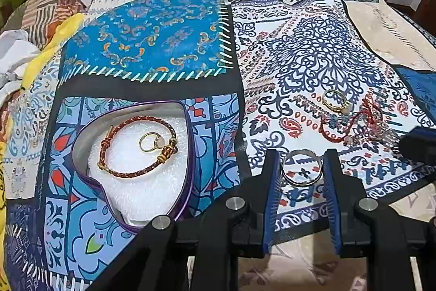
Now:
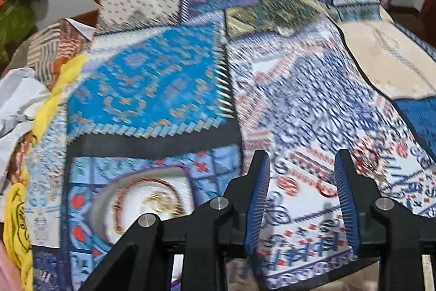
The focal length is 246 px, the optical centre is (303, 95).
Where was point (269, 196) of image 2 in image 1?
[271, 136]
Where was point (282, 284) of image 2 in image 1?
[284, 225]
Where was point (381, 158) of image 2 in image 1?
[383, 113]
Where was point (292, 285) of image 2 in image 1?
[295, 227]
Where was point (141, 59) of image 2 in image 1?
[144, 12]
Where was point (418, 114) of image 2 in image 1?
[418, 81]
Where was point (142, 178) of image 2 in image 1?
[136, 117]
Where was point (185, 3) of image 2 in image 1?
out of view
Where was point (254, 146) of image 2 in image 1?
[256, 92]
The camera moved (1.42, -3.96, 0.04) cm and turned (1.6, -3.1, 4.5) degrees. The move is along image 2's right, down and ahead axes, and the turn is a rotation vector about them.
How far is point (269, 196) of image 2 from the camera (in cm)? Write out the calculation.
Same point in image 1: (271, 136)
Lens distortion: too large to triangulate
Depth ≈ 16.7 cm
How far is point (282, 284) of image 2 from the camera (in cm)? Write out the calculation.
Same point in image 1: (284, 225)
Lens distortion: too large to triangulate
Depth ≈ 11.4 cm
